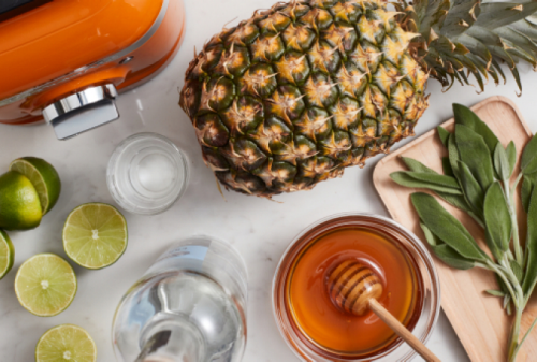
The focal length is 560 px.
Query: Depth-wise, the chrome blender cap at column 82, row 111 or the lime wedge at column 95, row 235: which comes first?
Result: chrome blender cap
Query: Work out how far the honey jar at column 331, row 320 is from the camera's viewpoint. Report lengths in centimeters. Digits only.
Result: 41.9
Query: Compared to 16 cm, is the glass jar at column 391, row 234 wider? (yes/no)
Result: no
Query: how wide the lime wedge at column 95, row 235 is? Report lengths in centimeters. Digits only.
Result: 5.0
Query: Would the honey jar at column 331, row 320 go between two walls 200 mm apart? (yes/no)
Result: yes
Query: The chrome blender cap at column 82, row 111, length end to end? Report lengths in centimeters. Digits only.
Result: 4.5
